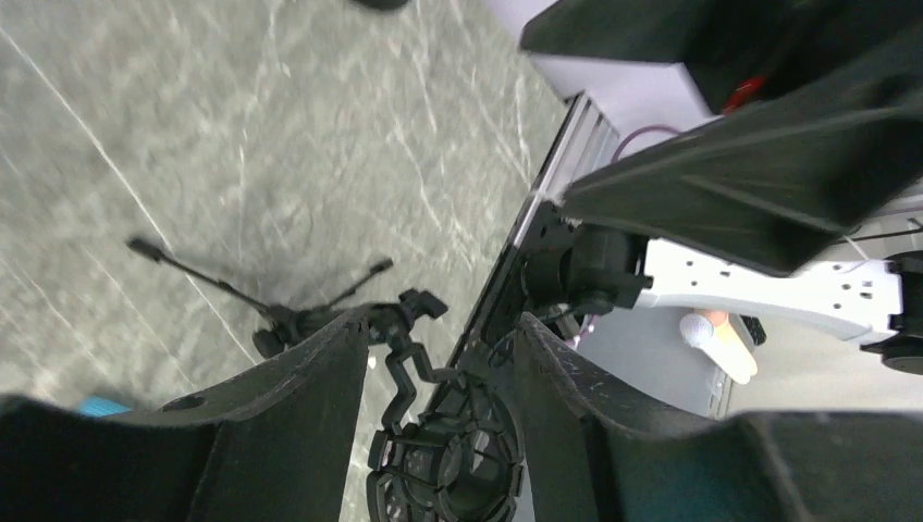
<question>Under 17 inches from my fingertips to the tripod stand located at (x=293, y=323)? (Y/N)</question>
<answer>Y</answer>
